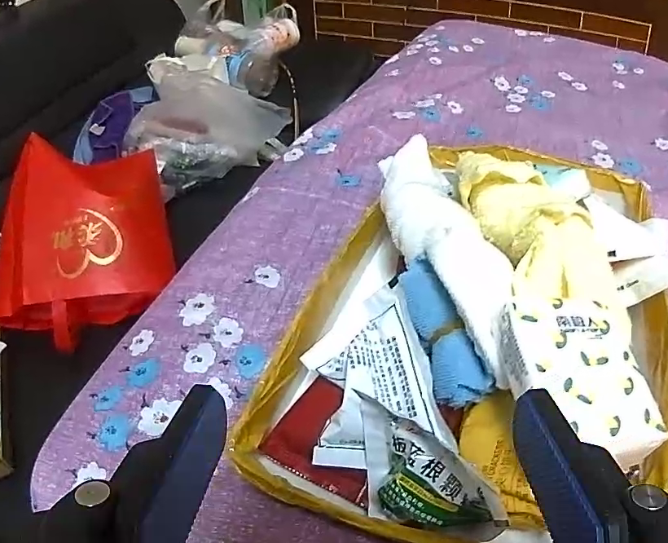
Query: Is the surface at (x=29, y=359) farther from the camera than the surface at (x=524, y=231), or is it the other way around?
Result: surface at (x=29, y=359)
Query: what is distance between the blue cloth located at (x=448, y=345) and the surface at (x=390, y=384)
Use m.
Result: 0.032
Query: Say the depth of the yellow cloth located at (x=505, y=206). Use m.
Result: 0.245
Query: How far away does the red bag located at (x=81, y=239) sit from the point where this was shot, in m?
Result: 0.672
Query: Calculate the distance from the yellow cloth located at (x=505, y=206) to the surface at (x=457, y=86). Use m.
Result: 0.365
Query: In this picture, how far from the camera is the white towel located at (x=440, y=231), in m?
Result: 0.243
